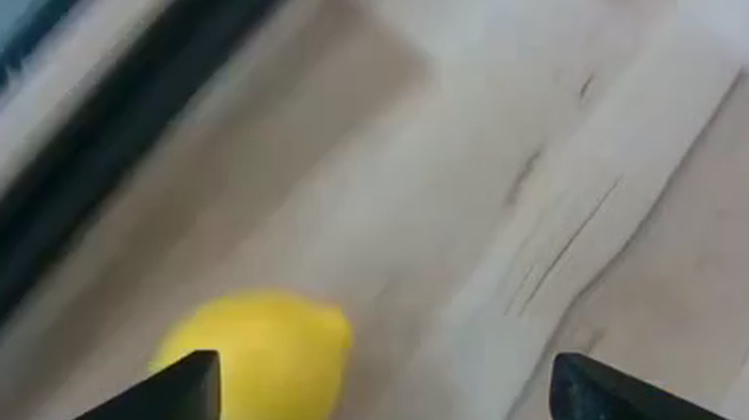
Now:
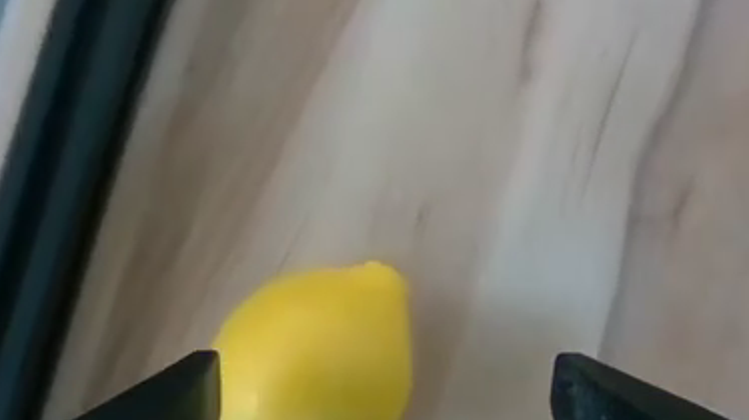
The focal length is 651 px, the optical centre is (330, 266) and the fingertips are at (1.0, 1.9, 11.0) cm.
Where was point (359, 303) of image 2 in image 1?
[311, 335]
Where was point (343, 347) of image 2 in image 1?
[287, 367]
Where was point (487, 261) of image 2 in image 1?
[424, 341]
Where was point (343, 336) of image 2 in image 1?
[289, 358]
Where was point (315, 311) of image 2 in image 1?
[277, 328]
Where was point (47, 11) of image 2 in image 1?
[154, 2]
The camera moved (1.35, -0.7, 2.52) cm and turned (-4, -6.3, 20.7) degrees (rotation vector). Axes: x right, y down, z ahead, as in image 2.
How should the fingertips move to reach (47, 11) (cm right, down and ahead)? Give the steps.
Match in image 1: (154, 2)
Lens distortion: small
Without the rotation = (154, 2) rotated by (4, 6.3, -20.7) degrees = (135, 25)
Disparity in x = 135 - 47 = 88 px
Pixels from centre = 135 - 330 = -195 px
Depth = (focal length * move right - pixels from centre * move ahead) / disparity = (651 * 1.35 - (-195) * 2.52) / 88 = (878.85 - (-491.4)) / 88 = 1370.25 / 88 = 15.6 cm
Right of the camera = (x - centre x) * depth / focal length = (47 - 330) * 15.6 / 651 = -6.8 cm
Down from the camera = (y - centre y) * depth / focal length = (11 - 266) * 15.6 / 651 = -6.1 cm
From the fingertips = (right, down, depth) - fingertips = (-6.8, -6.1, 15.6) - (1.0, 1.9, 11.0) = (-7.8, -8.0, 4.6) cm
Between the fingers? no
